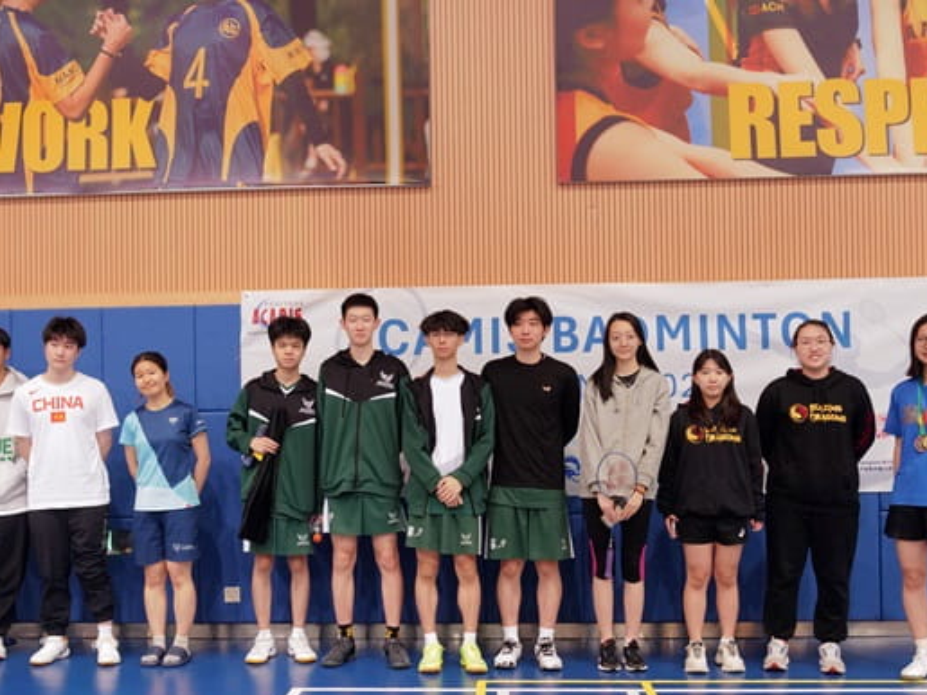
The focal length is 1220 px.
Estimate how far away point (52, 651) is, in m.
6.359
